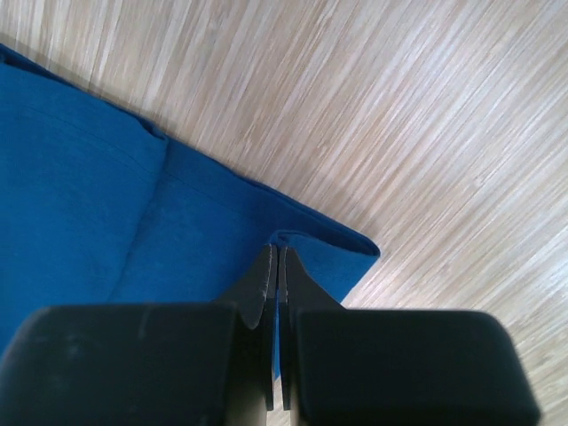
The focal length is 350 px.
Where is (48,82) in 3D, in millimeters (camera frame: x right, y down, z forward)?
(-118, -65, 171)

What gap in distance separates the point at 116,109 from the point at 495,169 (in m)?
0.187

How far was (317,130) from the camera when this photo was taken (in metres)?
0.167

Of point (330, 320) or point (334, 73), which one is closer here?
point (330, 320)

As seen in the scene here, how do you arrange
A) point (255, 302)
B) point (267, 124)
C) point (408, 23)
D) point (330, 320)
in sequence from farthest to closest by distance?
point (267, 124) > point (408, 23) > point (255, 302) > point (330, 320)

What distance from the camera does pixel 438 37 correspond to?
0.143 metres

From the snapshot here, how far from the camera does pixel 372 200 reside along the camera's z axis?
17.9cm

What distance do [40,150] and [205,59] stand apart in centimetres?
11.1

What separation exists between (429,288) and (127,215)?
0.181m

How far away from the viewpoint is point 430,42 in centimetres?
14.4

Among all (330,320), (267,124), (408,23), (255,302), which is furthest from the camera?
(267,124)

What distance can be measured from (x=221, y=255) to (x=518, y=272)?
0.547 ft

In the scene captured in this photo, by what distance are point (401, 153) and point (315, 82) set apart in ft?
0.173

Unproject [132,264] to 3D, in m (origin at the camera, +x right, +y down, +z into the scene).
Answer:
(-0.098, 0.034, 0.223)

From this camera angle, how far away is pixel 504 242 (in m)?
0.180

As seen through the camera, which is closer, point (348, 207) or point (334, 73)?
point (334, 73)

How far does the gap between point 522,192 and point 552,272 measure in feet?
0.174

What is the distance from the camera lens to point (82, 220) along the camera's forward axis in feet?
0.688

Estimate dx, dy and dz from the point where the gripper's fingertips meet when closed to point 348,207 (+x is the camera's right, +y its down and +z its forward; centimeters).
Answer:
(3.6, -2.1, 3.3)

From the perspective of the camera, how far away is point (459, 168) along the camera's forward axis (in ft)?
0.543

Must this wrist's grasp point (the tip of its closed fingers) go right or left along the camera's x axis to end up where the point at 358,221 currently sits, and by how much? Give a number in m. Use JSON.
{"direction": "right", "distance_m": 0.042}

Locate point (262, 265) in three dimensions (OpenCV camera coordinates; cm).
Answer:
(-0.8, 1.7, 11.4)

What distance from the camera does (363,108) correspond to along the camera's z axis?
0.160m

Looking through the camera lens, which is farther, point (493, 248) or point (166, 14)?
point (493, 248)

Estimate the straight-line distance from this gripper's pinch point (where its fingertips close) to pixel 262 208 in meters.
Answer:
0.046

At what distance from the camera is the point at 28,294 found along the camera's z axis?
0.810 feet

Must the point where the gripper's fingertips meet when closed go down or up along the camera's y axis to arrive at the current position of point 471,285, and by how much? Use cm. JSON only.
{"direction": "down", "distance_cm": 2.3}
